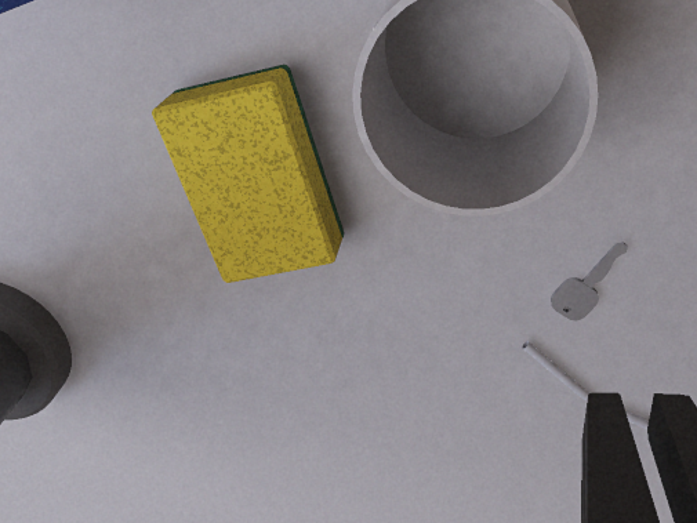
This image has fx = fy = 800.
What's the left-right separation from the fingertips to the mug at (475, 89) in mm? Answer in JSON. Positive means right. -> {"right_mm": -13}
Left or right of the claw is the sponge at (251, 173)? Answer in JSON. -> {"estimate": "left"}
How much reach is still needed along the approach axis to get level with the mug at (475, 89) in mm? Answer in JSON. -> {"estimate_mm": 287}
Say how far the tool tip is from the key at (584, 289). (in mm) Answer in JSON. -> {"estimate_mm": 324}
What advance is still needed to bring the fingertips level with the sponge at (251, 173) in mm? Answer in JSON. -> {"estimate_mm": 264}
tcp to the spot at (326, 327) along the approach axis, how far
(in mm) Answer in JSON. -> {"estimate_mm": 295}
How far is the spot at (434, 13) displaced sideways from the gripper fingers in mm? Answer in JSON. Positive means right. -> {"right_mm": -33}
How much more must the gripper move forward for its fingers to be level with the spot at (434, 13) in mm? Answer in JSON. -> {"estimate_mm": 288}
